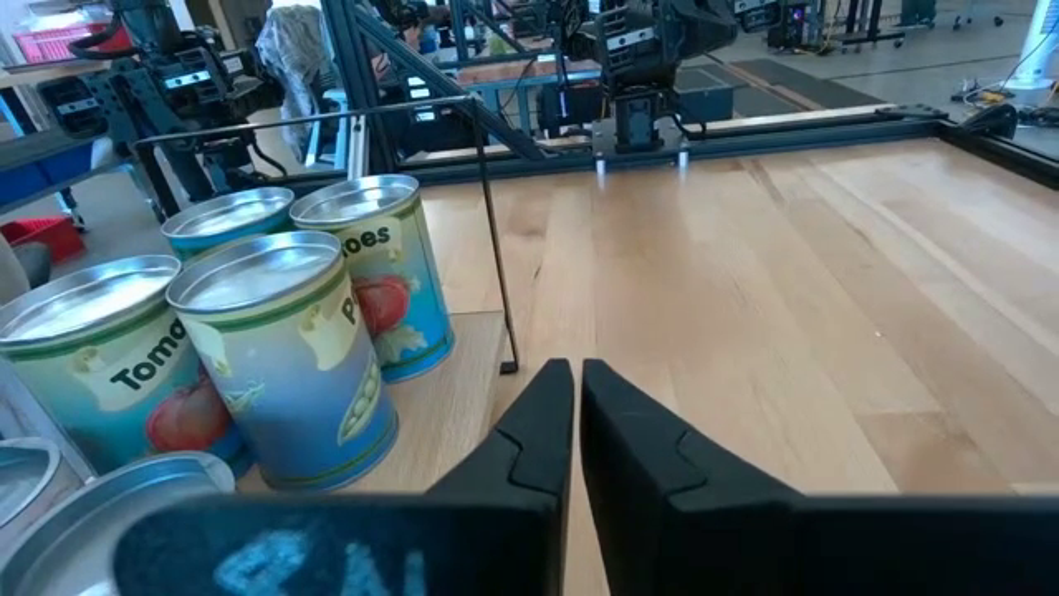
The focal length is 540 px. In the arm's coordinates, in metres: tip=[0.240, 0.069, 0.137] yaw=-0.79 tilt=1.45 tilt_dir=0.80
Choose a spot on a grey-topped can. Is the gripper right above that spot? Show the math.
Grey-topped can: pixel (96, 348)
Going straight down, the gripper lands: below the picture
Error right in the picture ≈ -0.174 m
Error up in the picture ≈ 0.076 m
Picture right, in the arm's axes = (cos(yaw), sin(yaw)) = (cos(-0.79), sin(-0.79)) = (0.704, -0.710)
Picture up, in the arm's axes = (-sin(yaw), cos(yaw)) = (0.710, 0.704)
Move = error right · picture right + error up · picture up = -0.174 · (0.704, -0.710) + 0.076 · (0.710, 0.704) = (-0.069, 0.177) m
New position = tip + move = (0.240, 0.069) + (-0.069, 0.177) = (0.171, 0.246) m
Distance to move = √((-0.069)² + 0.177²) = 0.190 m
Lined up (within 0.02 m)? 0.190 ≥ 0.02, so no
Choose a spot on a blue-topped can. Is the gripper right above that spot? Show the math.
Blue-topped can: pixel (237, 216)
Going straight down, the gripper lands: below the picture
Error right in the picture ≈ -0.166 m
Error up in the picture ≈ 0.175 m
Picture right, in the arm's axes = (cos(yaw), sin(yaw)) = (cos(-0.79), sin(-0.79)) = (0.704, -0.710)
Picture up, in the arm's axes = (-sin(yaw), cos(yaw)) = (0.710, 0.704)
Move = error right · picture right + error up · picture up = -0.166 · (0.704, -0.710) + 0.175 · (0.710, 0.704) = (0.007, 0.241) m
New position = tip + move = (0.240, 0.069) + (0.007, 0.241) = (0.247, 0.310) m
Distance to move = √(0.007² + 0.241²) = 0.241 m
Lined up (within 0.02 m)? 0.241 ≥ 0.02, so no
